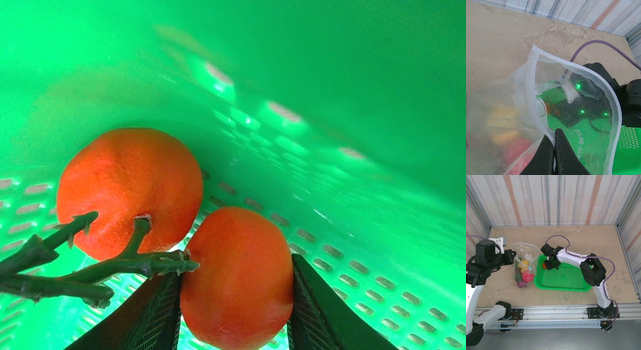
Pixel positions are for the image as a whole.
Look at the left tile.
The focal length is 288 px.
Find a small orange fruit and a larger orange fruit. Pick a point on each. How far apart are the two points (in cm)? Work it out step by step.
Small orange fruit: at (237, 277), depth ~ 7.9 cm
Larger orange fruit: at (130, 189), depth ~ 8.7 cm
Offset across the image ~ 4.0 cm
Depth offset = 8.7 - 7.9 = 0.8 cm
Distance = sqrt(offset across the image**2 + depth offset**2) = sqrt(4.0**2 + 0.8**2) = 4.1 cm
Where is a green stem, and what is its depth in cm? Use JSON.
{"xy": [97, 272], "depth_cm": 7.4}
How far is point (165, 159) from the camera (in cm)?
9.5
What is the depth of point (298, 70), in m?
0.098
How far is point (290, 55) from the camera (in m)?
0.097
